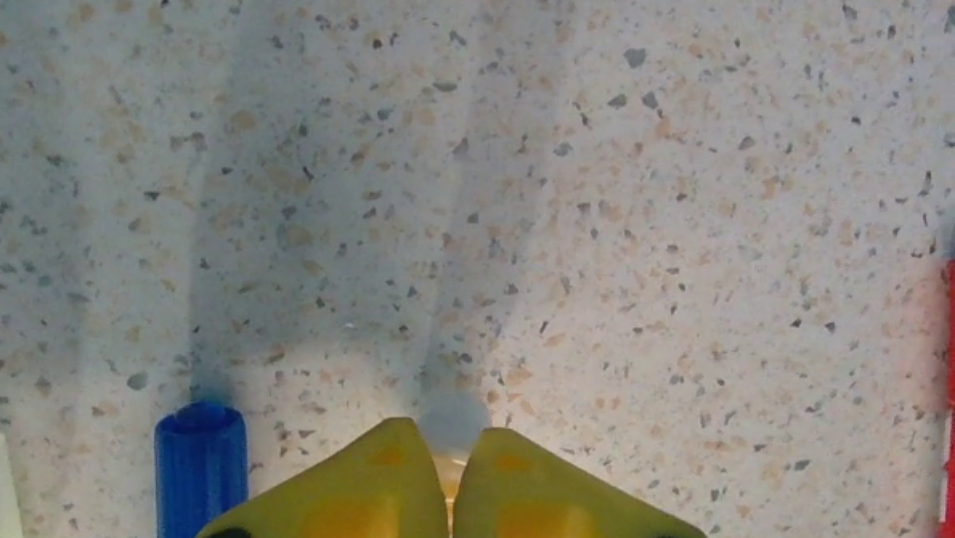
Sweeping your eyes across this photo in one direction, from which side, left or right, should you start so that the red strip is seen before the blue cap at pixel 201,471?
right
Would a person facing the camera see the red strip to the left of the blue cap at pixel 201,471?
yes
